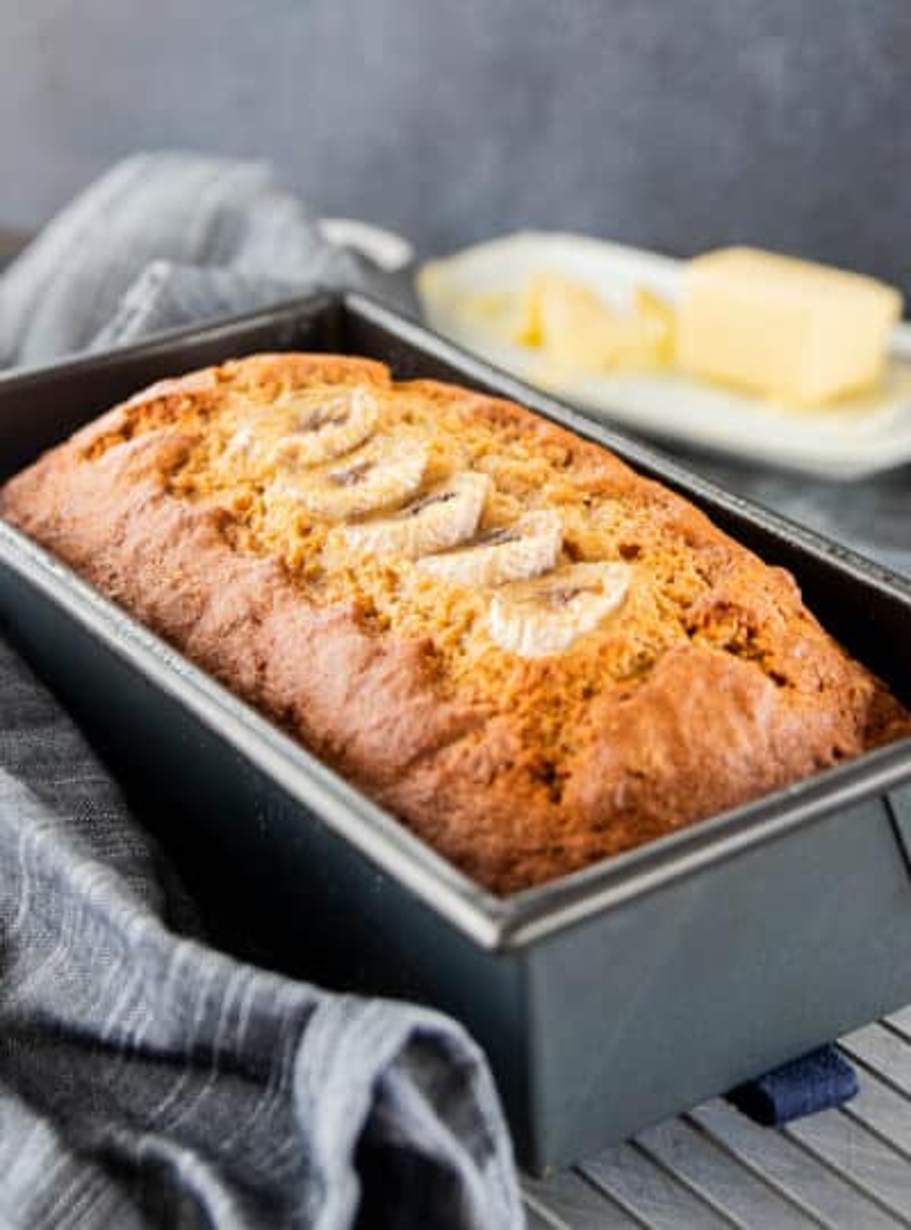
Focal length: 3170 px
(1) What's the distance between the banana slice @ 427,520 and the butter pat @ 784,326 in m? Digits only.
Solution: 0.42
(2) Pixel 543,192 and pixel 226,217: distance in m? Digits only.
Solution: 0.30
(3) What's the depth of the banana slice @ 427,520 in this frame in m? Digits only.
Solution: 0.76
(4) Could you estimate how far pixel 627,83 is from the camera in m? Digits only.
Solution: 1.32
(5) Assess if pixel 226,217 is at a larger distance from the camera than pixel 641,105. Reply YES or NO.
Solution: NO
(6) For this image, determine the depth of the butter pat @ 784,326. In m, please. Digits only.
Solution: 1.15
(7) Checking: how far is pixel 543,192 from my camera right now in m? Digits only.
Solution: 1.39
